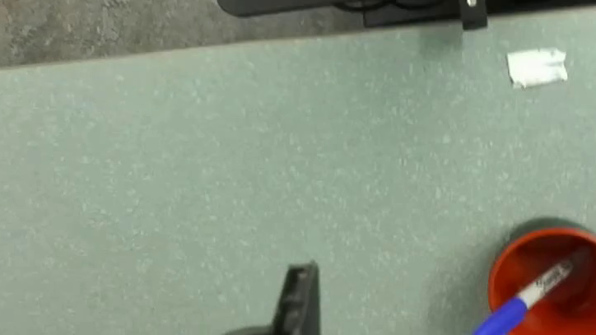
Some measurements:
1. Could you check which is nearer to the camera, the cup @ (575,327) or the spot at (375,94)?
the cup @ (575,327)
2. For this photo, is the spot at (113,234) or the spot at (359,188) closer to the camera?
the spot at (359,188)
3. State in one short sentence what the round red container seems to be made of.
It seems to be made of plastic.
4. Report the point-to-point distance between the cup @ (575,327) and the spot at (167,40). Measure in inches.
47.0 inches
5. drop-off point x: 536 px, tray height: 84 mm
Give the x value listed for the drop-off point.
536 px
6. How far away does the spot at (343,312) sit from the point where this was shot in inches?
20.2 inches
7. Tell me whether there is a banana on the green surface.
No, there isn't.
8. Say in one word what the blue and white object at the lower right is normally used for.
Writing
